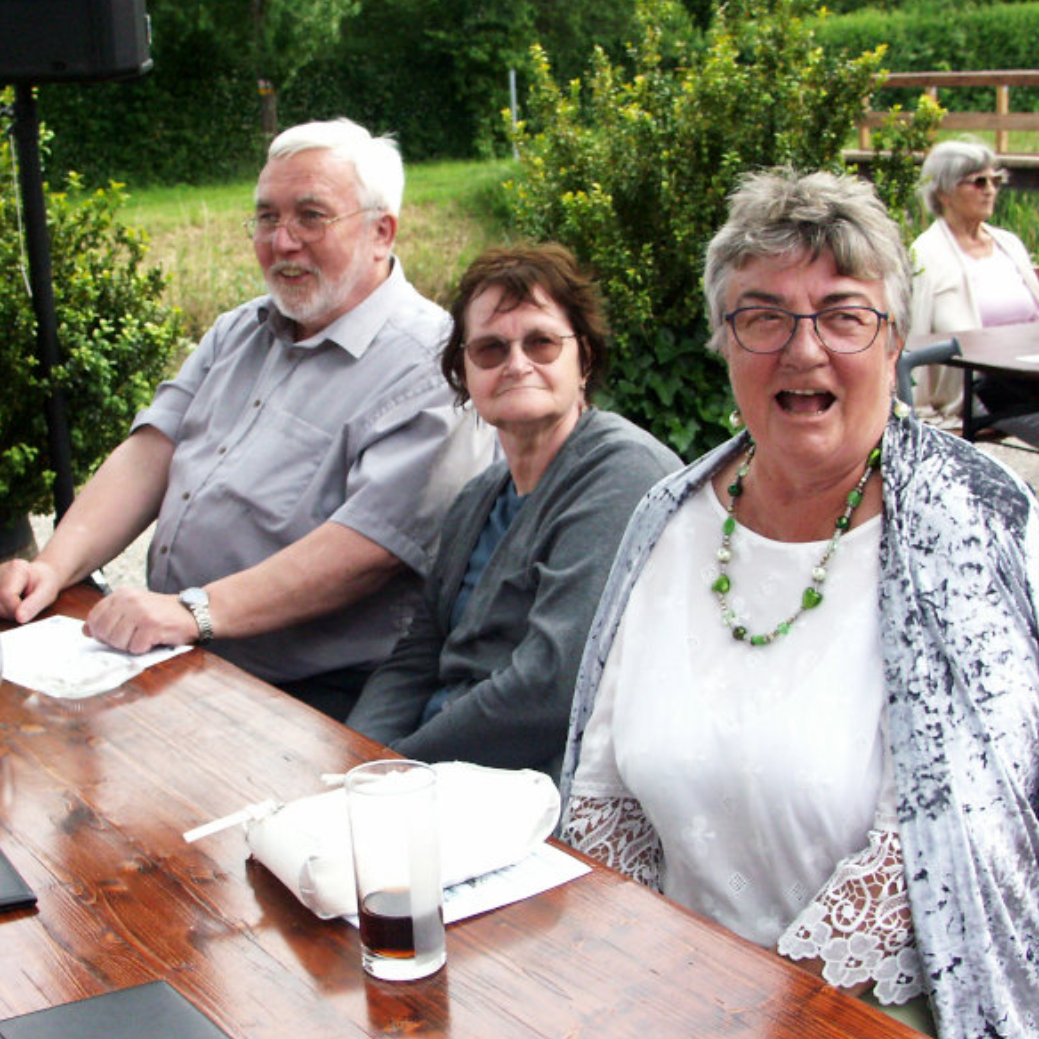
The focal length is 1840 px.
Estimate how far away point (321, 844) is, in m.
1.738
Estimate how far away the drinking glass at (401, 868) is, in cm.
144.6
